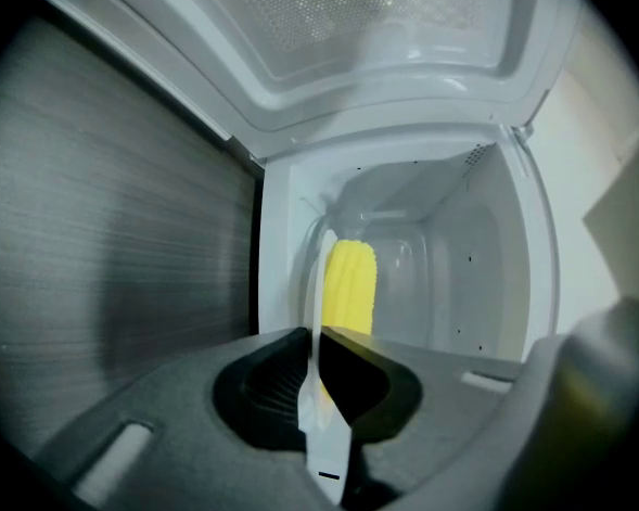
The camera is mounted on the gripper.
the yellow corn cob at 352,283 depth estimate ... 14.1 centimetres
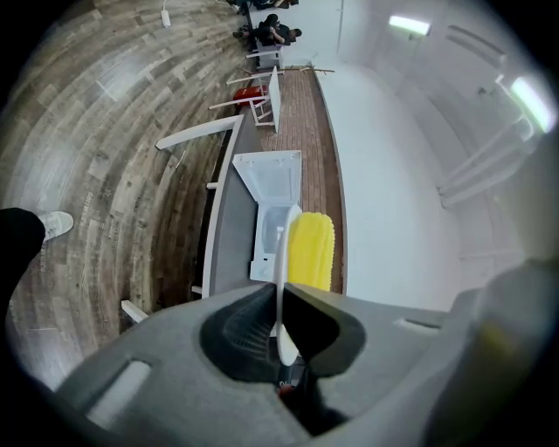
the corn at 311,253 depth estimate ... 13.9 centimetres
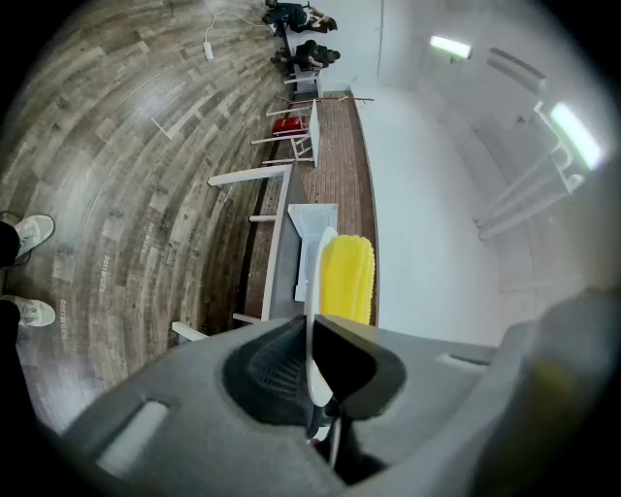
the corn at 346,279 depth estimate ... 13.8 centimetres
